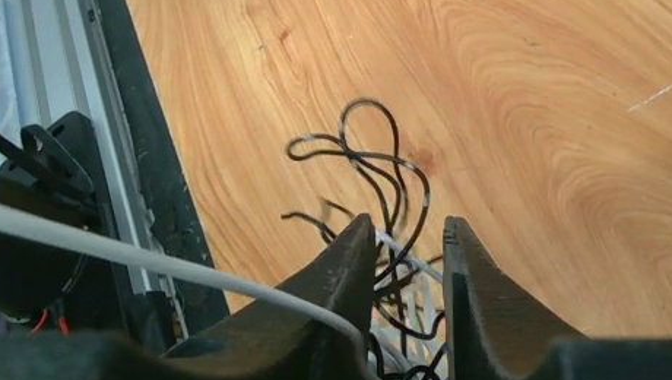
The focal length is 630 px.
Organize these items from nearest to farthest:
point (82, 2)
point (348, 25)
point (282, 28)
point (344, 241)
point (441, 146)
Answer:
point (344, 241)
point (441, 146)
point (348, 25)
point (282, 28)
point (82, 2)

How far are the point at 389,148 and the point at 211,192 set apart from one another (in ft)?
0.343

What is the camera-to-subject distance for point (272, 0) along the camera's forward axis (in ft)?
1.268

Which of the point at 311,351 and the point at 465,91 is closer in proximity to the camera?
the point at 311,351

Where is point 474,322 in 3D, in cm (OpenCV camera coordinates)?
(1.9, 1.8, 8.4)

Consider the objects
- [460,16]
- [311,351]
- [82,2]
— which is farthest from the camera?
[82,2]

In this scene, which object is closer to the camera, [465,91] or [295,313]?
[295,313]

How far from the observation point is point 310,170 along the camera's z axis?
32.1 centimetres

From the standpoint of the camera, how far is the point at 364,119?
316 millimetres

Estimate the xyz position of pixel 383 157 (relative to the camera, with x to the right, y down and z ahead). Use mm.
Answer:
(23, -16, 300)

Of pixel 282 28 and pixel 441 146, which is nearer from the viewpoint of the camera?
pixel 441 146

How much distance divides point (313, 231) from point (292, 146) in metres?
0.051

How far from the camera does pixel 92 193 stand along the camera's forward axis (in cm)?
38.5

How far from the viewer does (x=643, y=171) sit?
0.234m

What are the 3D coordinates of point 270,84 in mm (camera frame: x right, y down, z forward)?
(-35, -60, 358)

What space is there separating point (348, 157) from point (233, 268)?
7.8 centimetres

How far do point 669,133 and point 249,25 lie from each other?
0.829 ft

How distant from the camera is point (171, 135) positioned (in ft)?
1.265

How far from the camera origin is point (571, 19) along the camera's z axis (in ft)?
0.904

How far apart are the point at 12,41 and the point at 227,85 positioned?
9.21 inches

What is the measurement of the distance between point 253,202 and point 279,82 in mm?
71

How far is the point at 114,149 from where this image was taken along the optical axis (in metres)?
0.406

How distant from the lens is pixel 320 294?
0.098 m
